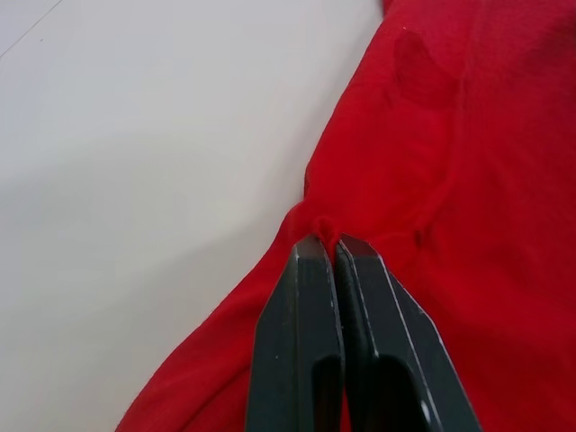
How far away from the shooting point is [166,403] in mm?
76

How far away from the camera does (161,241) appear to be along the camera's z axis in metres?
0.131

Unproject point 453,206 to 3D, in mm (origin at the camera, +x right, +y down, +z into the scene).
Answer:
(57, -3, 121)

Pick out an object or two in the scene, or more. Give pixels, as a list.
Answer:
- red cloth (326, 236)

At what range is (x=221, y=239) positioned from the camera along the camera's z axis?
131mm

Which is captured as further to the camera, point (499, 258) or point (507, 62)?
point (507, 62)

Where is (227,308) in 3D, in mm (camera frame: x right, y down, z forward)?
(-17, 25, 97)

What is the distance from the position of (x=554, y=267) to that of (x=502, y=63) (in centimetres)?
10.5

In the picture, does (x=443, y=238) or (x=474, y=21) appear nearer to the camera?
(x=443, y=238)

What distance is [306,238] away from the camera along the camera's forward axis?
0.272 feet

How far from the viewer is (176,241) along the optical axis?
13.1cm

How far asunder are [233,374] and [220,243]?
0.060 meters

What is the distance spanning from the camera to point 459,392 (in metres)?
0.053

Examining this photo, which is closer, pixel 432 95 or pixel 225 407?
pixel 225 407

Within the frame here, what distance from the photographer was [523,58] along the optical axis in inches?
6.44

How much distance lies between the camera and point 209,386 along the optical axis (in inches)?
3.01

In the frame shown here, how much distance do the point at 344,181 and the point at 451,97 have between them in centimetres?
7.4

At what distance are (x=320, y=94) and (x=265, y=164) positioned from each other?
49 millimetres
